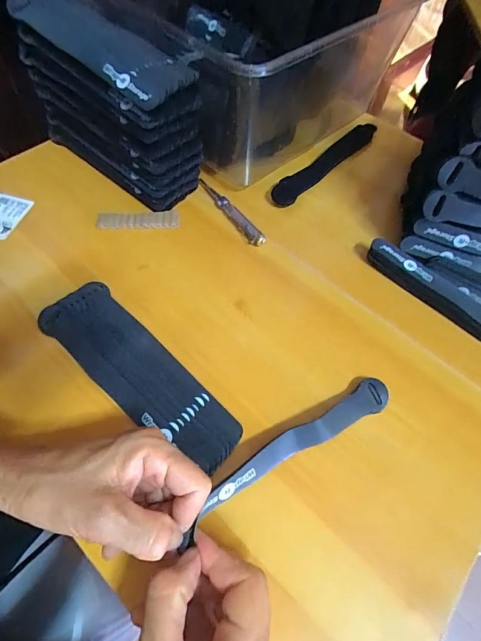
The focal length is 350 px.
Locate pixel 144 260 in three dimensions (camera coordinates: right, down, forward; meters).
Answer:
(-0.097, -0.061, 0.353)

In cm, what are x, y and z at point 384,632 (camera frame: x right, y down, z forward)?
(9.1, 19.8, 22.0)

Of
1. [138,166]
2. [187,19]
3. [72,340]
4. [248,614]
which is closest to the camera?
[248,614]

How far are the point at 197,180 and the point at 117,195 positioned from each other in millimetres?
96

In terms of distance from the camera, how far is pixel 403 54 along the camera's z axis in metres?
1.93

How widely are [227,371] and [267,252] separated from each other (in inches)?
5.67

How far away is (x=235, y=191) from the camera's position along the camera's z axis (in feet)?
1.36

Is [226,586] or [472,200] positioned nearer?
[226,586]

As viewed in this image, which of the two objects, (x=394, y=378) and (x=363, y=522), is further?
(x=394, y=378)

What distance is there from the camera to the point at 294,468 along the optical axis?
0.26 m

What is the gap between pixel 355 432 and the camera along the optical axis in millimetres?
278

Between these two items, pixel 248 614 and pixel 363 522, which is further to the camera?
pixel 363 522

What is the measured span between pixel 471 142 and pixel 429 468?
26.6 cm

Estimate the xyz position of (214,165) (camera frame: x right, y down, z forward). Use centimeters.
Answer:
(-3.0, -18.2, 40.8)

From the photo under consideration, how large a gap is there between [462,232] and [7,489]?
0.41m

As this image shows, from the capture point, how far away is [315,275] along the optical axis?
358mm

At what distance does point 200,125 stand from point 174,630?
391 mm

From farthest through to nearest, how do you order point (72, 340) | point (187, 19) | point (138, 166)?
point (187, 19), point (138, 166), point (72, 340)

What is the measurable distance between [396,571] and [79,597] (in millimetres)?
352

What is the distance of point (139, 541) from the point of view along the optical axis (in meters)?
0.18

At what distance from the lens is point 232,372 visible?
11.82 inches

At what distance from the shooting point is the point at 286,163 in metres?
0.45

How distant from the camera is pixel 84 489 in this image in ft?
0.62
